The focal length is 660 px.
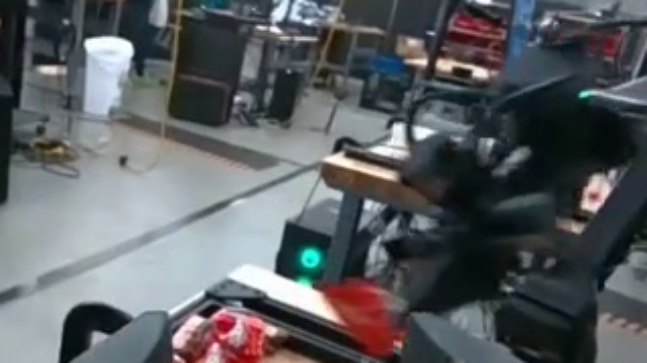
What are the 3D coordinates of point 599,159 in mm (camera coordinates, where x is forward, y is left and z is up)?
(528, -205, 15)

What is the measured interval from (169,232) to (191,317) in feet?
9.134

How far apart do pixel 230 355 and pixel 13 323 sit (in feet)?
6.143

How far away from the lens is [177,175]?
445.9 centimetres

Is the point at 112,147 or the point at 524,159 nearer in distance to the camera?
the point at 524,159

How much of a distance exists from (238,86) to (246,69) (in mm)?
188

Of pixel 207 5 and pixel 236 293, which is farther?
pixel 207 5

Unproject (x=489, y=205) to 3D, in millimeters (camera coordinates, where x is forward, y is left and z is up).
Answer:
(470, -112, -18)

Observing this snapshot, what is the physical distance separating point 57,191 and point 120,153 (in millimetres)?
1063

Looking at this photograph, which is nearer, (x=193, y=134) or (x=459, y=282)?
(x=459, y=282)

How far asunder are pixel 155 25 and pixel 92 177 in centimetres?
209.7

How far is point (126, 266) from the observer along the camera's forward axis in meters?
2.912

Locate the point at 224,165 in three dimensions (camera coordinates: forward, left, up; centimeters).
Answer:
(495.8, 76.3, 12.1)

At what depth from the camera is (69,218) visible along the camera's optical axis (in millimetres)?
3318

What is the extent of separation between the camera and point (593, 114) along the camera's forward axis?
507mm

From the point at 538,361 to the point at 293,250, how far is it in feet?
6.003

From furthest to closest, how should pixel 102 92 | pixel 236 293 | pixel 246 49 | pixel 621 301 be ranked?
1. pixel 246 49
2. pixel 102 92
3. pixel 621 301
4. pixel 236 293

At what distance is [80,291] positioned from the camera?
258.8cm

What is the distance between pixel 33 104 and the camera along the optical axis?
16.294 ft

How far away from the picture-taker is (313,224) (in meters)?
2.447

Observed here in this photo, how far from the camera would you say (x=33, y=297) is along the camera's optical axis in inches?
95.99

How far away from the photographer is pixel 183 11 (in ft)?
18.061

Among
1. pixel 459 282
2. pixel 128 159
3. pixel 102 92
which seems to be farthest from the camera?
pixel 102 92
